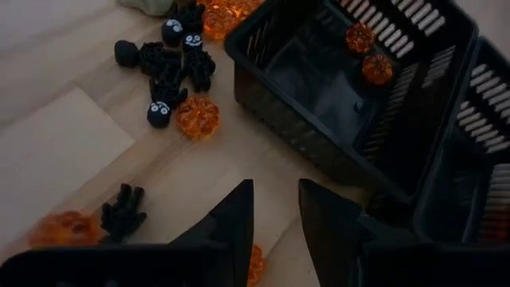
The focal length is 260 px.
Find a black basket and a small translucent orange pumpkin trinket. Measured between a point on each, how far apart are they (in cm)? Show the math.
Black basket: pixel (367, 131), depth: about 18.4 cm
Small translucent orange pumpkin trinket: pixel (197, 111), depth: about 14.2 cm
Offset across the image: about 11.2 cm
Depth offset = 18.4 - 14.2 = 4.2 cm
Straight-line distance = sqrt(offset across the image^2 + depth offset^2) = sqrt(11.2^2 + 4.2^2) = 12.0 cm
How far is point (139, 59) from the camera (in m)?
0.142
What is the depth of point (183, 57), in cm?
15.4
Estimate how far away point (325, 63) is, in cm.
19.5
